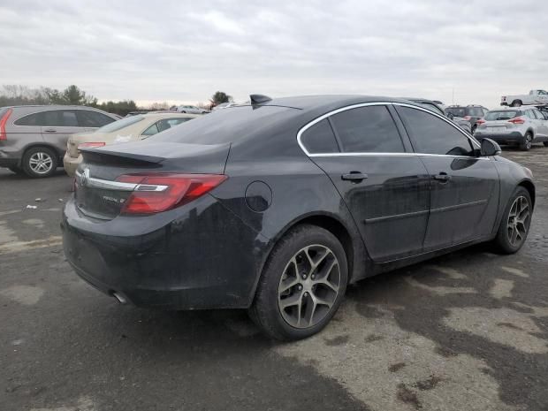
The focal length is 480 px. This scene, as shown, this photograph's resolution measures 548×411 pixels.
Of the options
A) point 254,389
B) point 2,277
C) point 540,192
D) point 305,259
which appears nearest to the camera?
point 254,389

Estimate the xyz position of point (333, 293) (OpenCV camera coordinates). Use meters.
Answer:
(0.40, 0.59, 3.21)

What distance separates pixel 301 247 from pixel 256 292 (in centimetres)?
39

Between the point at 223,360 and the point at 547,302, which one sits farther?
the point at 547,302

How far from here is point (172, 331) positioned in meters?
3.25

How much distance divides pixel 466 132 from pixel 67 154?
295 inches

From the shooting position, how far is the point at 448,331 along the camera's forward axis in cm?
316

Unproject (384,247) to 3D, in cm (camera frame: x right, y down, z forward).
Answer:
(80, 31, 349)

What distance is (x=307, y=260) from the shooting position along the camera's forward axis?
9.99ft

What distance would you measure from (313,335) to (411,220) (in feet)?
3.85

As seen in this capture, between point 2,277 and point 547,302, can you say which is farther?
point 2,277

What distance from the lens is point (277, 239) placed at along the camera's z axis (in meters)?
2.83

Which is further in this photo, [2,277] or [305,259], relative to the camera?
[2,277]

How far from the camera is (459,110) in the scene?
21.6 m

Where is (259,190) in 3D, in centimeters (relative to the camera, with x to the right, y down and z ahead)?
(-8, -9, 279)

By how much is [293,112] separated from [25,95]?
48990 millimetres

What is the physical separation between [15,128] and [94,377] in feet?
30.6

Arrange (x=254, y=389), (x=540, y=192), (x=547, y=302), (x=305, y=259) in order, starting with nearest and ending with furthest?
(x=254, y=389)
(x=305, y=259)
(x=547, y=302)
(x=540, y=192)

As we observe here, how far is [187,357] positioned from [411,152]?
88.5 inches

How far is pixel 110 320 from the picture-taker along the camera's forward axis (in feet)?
11.2

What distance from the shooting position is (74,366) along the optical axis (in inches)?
110

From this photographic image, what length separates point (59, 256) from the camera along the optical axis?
4876mm

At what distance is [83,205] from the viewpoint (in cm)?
310
